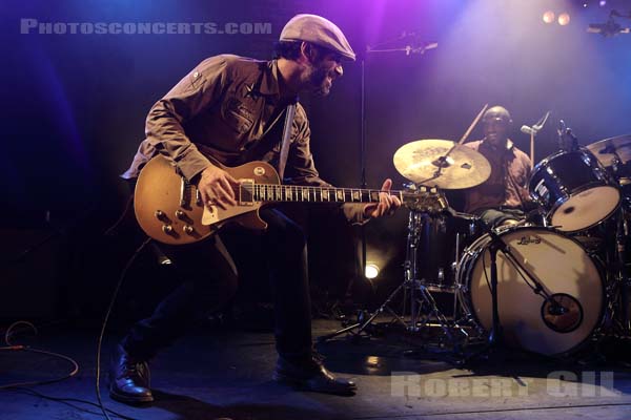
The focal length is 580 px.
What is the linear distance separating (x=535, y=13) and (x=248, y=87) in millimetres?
5401

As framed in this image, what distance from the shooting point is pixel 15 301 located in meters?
5.46

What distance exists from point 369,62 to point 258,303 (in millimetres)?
3150

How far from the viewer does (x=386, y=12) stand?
7.02m

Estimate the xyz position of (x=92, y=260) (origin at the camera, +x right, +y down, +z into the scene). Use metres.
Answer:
(-2.26, 0.52, 5.91)

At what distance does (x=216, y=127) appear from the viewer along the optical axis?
3.19 m

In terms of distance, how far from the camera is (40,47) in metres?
6.29

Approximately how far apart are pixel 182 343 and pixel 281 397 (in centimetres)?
176

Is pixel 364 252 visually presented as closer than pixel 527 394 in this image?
No

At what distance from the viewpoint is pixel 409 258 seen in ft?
18.3

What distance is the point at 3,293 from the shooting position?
543cm

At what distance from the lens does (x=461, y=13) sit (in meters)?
7.24

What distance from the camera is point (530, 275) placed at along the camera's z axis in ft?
14.4

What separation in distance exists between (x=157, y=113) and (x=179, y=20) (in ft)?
13.0

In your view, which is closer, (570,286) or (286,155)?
(286,155)

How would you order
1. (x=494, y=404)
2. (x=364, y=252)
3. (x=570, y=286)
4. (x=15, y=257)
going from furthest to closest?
(x=364, y=252) → (x=15, y=257) → (x=570, y=286) → (x=494, y=404)

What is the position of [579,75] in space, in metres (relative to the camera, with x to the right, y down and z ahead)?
(3.35, -1.71, 7.41)

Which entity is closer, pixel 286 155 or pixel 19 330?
pixel 286 155

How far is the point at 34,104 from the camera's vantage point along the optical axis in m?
6.21

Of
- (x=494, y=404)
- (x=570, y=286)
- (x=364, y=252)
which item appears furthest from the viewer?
(x=364, y=252)

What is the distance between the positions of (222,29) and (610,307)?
4.81 metres

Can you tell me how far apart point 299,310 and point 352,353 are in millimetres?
1299

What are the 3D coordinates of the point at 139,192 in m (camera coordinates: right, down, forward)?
(-0.89, -0.09, 2.97)
